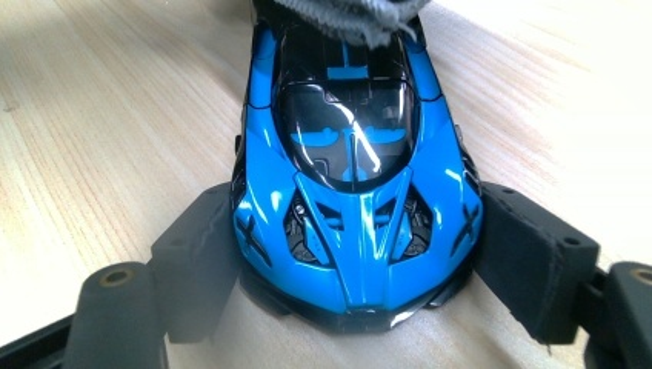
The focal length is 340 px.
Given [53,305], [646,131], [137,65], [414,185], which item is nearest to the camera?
[414,185]

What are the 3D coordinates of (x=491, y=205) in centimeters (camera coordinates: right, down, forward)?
(3.9, 0.5, 7.8)

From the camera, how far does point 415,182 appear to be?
0.079 metres

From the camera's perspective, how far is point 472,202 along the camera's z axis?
77 mm

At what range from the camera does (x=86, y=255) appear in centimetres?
10.6

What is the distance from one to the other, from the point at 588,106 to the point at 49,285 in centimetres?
20.3

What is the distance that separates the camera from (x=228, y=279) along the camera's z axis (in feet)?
0.259

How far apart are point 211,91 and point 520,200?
121mm

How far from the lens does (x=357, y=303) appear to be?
8.1cm

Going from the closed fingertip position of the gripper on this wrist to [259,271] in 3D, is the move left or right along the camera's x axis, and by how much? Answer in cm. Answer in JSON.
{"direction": "left", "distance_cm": 2.4}

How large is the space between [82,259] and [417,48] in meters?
0.124

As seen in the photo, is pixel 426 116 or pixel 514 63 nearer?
pixel 426 116

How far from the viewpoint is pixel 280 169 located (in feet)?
0.281

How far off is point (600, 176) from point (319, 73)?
10.7 cm

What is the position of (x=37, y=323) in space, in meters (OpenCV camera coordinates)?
(-0.084, 0.041, 0.097)

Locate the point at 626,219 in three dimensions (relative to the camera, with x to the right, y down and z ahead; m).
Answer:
(0.099, 0.012, 0.109)

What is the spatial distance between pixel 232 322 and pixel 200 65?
0.364 ft

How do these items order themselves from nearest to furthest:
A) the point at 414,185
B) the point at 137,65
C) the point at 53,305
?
the point at 414,185, the point at 53,305, the point at 137,65

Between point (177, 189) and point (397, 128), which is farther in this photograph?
point (177, 189)

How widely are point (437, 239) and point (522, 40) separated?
0.125 metres

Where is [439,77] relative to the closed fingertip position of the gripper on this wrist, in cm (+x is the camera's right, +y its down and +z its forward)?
(4.0, -5.2, 3.0)

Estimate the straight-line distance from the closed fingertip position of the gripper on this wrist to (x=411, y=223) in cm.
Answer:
3.1

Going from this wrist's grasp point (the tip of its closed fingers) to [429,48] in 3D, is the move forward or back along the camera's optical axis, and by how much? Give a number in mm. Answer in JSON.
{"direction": "forward", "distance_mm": 40}

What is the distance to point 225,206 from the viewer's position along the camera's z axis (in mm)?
78

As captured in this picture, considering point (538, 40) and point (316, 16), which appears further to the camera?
point (538, 40)

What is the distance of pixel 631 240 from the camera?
4.16 inches

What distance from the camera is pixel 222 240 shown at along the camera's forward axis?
75 millimetres
